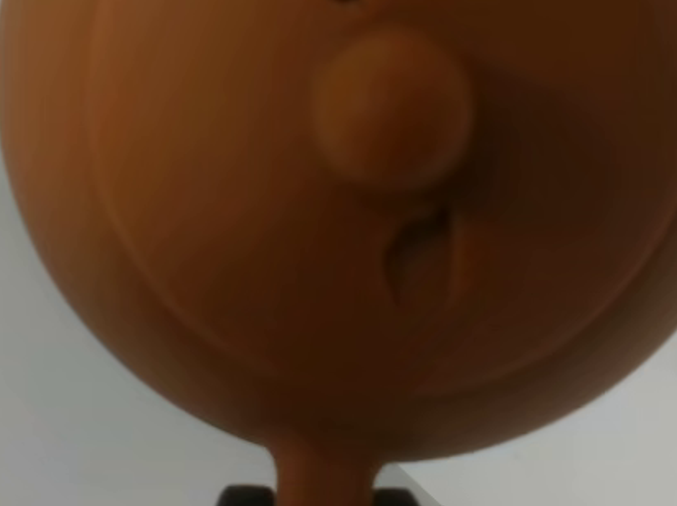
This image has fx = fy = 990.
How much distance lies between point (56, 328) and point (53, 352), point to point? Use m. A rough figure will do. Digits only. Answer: 0.01
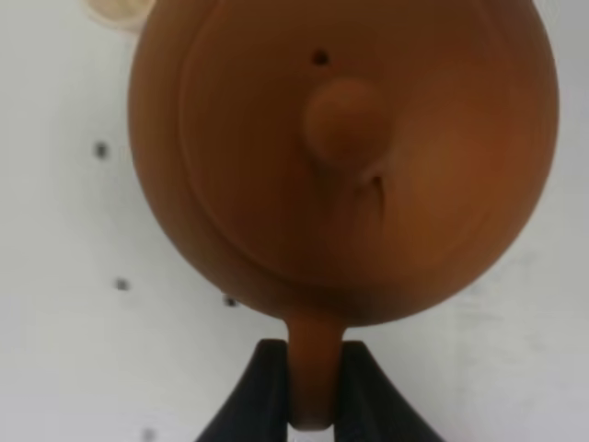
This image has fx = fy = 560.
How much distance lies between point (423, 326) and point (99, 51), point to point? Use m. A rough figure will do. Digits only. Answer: 0.21
